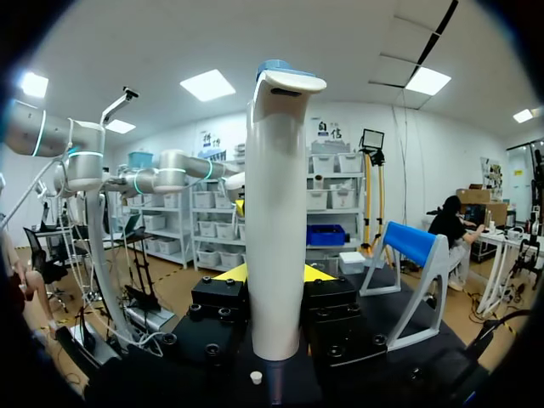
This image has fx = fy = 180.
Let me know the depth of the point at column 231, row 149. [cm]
Its depth is about 285.4 cm.
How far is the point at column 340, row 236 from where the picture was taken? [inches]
It's about 75.9 in away.
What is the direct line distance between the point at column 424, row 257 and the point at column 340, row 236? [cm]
175.8 cm or so.
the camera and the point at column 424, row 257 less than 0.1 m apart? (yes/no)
no
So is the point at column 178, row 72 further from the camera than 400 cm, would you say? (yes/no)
no
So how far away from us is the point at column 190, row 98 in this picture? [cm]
About 224.5 cm from the camera.
